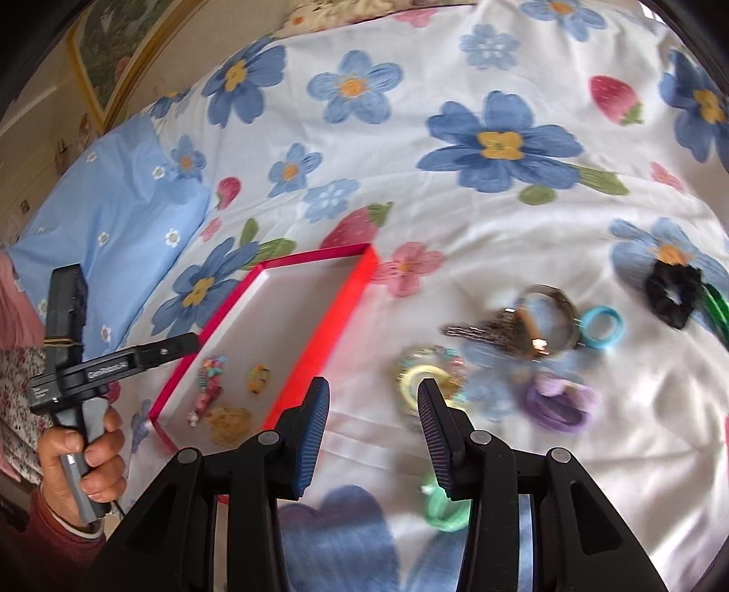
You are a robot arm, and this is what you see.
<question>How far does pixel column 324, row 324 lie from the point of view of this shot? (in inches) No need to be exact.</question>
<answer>9in</answer>
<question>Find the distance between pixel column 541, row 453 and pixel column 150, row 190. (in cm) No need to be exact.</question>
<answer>109cm</answer>
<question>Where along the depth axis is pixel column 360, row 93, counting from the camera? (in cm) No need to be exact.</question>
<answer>42cm</answer>
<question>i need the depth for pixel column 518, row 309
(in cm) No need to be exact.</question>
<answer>18cm</answer>
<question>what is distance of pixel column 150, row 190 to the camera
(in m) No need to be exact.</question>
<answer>0.65m</answer>
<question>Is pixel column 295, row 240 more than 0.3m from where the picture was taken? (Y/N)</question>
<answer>Y</answer>
